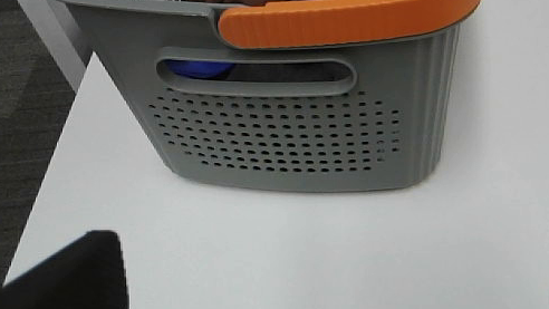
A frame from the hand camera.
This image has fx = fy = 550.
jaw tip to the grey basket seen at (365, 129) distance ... 24.6 cm
